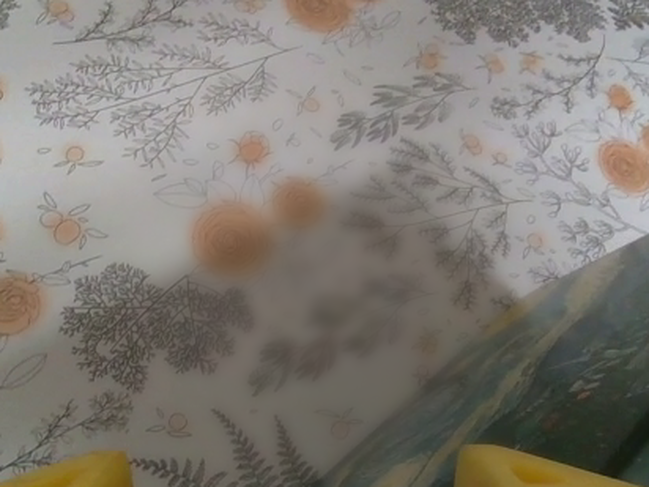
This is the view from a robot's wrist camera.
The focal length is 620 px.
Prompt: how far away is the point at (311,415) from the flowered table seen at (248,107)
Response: approx. 16.8 centimetres

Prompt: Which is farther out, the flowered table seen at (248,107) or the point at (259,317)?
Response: the flowered table seen at (248,107)

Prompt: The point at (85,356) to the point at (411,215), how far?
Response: approx. 18.3 centimetres

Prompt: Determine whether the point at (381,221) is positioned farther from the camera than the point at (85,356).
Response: yes

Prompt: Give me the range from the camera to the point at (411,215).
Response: approx. 34.0 centimetres

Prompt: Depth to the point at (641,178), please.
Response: approx. 40.3 centimetres

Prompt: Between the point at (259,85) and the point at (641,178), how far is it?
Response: approx. 25.0 centimetres

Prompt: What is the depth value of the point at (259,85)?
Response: approx. 34.7 centimetres

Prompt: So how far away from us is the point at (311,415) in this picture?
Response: approx. 28.0 centimetres

